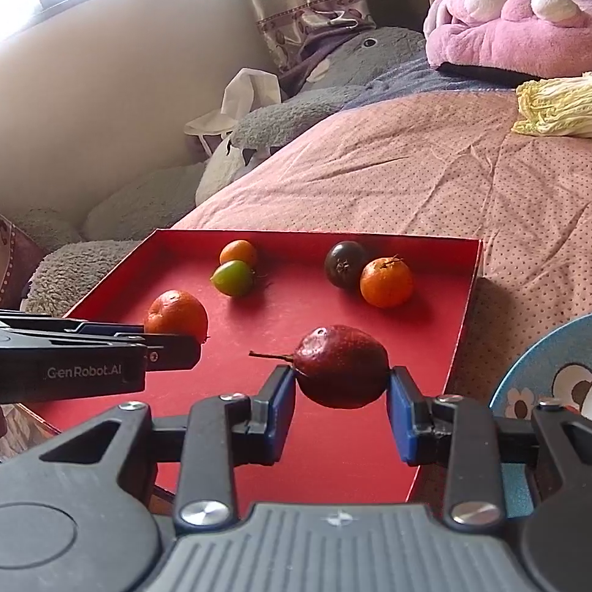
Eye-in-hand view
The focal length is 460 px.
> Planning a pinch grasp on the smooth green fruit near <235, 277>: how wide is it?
Best guess: 3.2cm.
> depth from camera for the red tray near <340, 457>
The depth is 24.5cm.
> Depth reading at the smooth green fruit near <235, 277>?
Estimated at 37.2cm.
